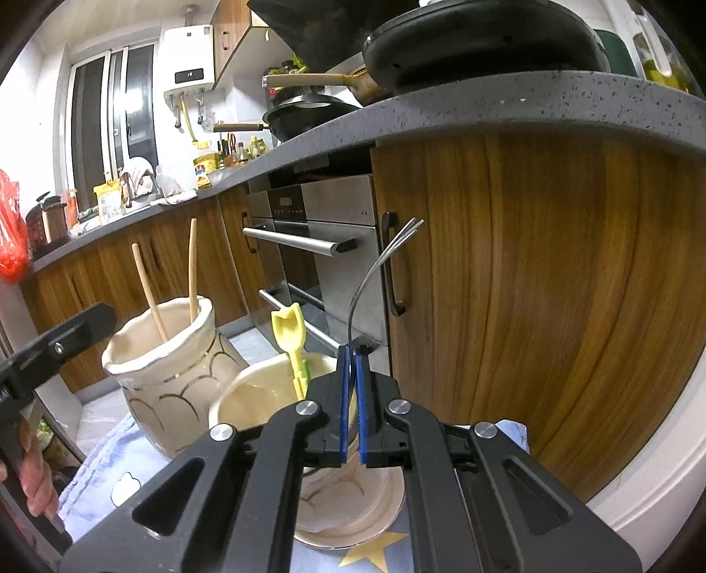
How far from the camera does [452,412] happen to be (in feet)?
1.258

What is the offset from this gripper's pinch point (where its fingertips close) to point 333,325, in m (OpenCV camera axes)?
(-0.037, 0.045, 0.477)

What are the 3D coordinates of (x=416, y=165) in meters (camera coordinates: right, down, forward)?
(0.077, -0.143, 0.284)

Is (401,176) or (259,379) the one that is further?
(401,176)

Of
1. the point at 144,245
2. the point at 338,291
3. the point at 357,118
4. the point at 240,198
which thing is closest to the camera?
the point at 357,118

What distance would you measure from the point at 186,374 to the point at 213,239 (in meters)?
1.242

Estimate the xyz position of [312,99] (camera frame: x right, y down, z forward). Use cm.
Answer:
(-12.4, -62.8, 73.7)

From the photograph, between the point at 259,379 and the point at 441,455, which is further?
the point at 259,379

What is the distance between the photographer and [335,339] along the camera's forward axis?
1.915 feet

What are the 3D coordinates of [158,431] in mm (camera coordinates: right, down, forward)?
(-106, 79, 107)

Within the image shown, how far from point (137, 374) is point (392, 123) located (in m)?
0.307

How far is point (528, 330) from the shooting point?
0.240m

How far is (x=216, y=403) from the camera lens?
0.387 feet

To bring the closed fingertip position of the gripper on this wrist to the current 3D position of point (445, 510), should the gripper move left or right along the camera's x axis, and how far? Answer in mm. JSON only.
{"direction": "right", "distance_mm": 19}

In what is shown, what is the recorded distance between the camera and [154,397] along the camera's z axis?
0.343 ft

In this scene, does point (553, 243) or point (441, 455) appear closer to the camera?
point (441, 455)

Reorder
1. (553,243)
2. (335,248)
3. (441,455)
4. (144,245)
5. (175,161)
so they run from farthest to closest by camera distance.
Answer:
(175,161), (144,245), (335,248), (553,243), (441,455)

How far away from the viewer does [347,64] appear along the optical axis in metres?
0.854

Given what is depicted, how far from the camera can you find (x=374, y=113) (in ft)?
0.862

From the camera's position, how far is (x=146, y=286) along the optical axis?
0.510 feet

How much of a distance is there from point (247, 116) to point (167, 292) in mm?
1136

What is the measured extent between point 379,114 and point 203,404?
1.026ft

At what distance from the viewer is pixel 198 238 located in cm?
112.9

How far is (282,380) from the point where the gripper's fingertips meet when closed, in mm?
45

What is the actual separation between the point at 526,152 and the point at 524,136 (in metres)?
0.015

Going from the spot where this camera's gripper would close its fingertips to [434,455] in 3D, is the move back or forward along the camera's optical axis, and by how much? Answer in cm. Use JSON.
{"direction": "back", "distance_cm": 7.2}

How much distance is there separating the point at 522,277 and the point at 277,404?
0.797 feet
